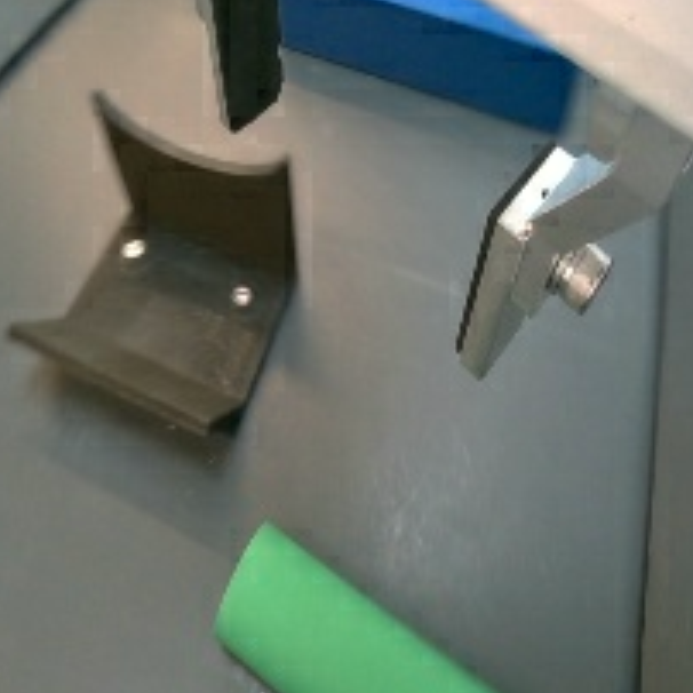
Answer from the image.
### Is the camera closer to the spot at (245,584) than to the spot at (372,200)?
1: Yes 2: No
1

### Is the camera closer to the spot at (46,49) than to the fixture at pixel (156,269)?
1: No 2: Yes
1

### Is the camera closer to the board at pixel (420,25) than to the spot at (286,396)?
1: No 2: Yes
1

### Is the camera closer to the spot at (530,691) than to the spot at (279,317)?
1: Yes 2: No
1

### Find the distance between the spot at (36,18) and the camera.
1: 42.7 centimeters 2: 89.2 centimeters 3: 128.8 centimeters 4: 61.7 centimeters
1

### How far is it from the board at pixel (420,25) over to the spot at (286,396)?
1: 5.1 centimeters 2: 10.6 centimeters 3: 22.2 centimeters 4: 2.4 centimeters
3

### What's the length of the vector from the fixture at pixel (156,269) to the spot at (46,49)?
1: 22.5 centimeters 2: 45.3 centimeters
1

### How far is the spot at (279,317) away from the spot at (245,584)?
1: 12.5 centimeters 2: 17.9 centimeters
1

